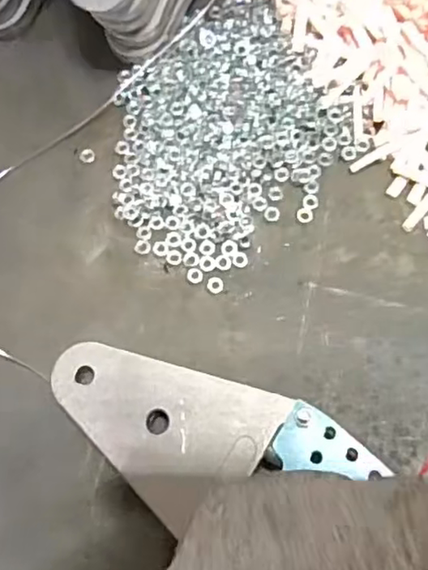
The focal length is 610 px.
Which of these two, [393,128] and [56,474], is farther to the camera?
[393,128]

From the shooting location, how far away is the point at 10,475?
9.95 inches

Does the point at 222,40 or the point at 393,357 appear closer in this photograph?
the point at 393,357

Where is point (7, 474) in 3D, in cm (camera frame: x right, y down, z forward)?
(-8.5, 7.8, 25.3)

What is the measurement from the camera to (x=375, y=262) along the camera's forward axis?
0.270 meters

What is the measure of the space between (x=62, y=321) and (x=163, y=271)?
0.049 metres

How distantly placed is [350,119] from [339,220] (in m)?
0.049

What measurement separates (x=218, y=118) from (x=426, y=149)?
0.316 feet

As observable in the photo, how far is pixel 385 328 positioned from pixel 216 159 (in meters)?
0.107

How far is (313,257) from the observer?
0.272 m

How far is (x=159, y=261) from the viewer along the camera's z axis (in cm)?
27.4

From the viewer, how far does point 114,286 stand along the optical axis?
10.73 inches

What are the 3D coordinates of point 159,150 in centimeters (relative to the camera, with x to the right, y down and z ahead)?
(-2.5, -6.3, 28.4)

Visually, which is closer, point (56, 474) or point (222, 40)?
point (56, 474)

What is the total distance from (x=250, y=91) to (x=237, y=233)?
0.068 m

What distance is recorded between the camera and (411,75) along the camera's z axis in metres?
0.280

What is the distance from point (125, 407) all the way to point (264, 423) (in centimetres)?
5.5

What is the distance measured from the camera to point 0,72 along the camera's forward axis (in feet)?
0.984

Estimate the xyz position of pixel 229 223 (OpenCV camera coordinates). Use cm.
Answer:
(0.7, -2.8, 27.4)

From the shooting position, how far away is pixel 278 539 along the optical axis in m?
0.139

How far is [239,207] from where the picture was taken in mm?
276
